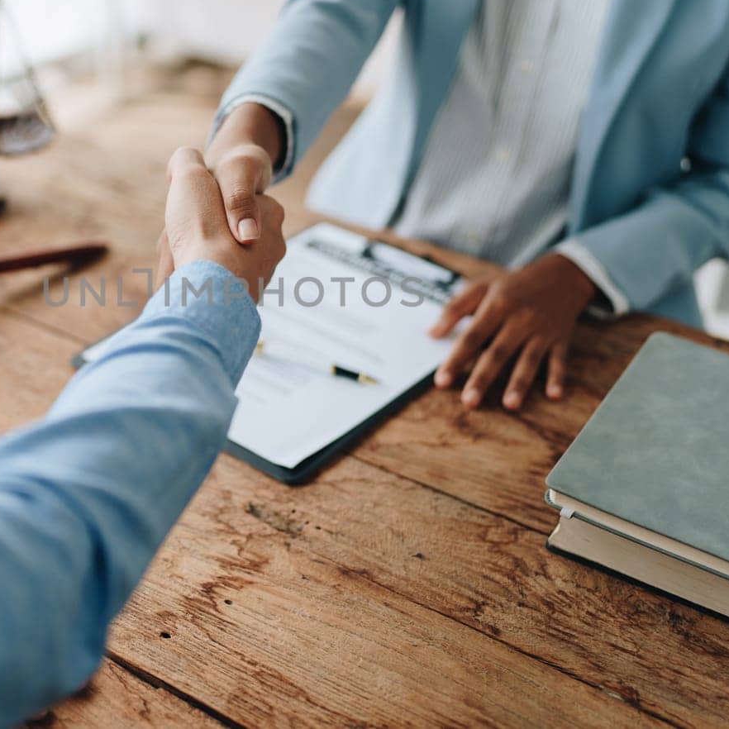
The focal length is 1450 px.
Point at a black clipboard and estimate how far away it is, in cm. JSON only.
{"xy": [343, 440], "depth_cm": 104.1}
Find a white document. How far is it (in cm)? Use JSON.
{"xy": [334, 330], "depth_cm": 115.9}
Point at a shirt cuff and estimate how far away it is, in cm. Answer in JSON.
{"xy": [212, 310], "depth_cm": 85.3}
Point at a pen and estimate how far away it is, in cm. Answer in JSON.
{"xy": [320, 365], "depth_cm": 111.9}
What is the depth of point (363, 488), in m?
1.009
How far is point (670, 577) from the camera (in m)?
0.925
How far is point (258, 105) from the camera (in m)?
1.238
